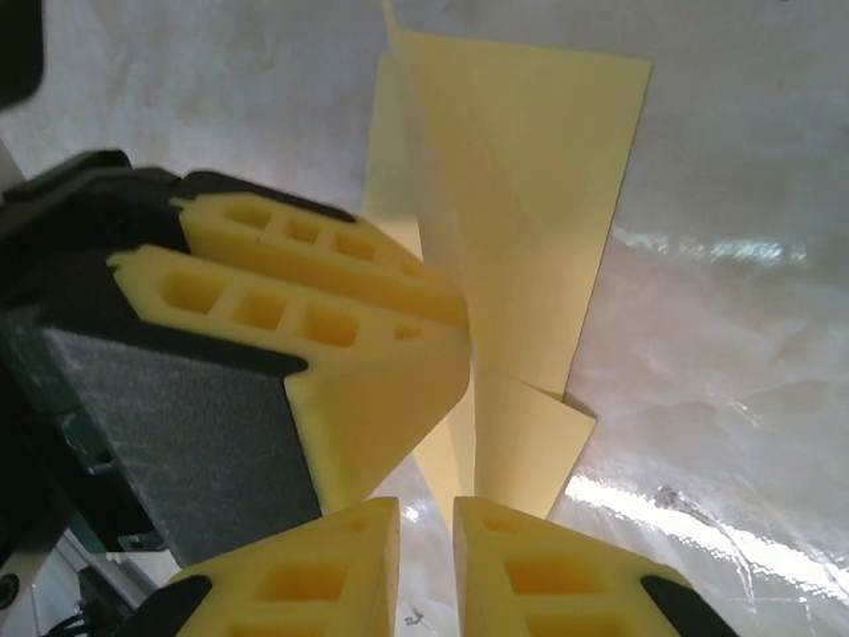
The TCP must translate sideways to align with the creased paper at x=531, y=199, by 3.2cm right.
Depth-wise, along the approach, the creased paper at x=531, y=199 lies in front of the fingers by 8.9cm.
